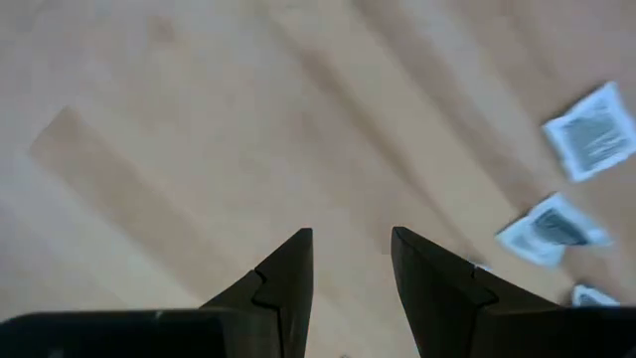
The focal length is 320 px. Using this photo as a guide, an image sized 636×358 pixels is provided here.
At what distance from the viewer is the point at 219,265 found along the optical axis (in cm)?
24.8

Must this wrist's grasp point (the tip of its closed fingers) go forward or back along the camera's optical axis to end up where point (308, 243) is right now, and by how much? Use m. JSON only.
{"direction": "back", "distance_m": 0.017}

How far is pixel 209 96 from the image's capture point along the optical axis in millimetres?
212

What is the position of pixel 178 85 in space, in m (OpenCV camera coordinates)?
(-0.094, -0.064, 0.210)

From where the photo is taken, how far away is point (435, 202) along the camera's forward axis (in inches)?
9.24

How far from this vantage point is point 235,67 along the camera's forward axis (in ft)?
0.680

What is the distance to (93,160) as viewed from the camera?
225mm

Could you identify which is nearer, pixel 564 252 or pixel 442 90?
pixel 442 90

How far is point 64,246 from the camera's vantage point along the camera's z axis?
0.244 metres

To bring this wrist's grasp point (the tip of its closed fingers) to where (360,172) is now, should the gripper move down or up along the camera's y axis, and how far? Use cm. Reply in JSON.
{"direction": "up", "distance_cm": 2.6}

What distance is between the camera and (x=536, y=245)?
9.54 inches

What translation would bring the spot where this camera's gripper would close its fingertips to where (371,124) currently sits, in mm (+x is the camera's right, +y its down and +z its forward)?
(24, -58, 109)

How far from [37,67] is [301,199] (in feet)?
0.634

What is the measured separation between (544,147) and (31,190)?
0.368 metres

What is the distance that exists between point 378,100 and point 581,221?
0.172 metres

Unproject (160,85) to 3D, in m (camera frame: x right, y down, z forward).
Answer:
(-0.105, -0.064, 0.210)

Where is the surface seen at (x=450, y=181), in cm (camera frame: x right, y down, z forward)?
(9.3, -0.1, 23.0)

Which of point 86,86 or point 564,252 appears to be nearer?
point 86,86

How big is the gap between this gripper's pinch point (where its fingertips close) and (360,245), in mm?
139

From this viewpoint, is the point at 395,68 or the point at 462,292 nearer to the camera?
the point at 462,292

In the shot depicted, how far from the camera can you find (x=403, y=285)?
92mm

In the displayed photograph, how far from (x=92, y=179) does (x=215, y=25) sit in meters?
0.140

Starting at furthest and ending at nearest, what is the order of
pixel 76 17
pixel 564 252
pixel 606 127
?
pixel 564 252 → pixel 606 127 → pixel 76 17

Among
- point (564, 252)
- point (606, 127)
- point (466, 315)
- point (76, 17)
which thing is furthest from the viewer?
point (564, 252)

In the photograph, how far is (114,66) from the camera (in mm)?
207

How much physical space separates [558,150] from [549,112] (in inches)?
1.13

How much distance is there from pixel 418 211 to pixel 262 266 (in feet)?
0.597
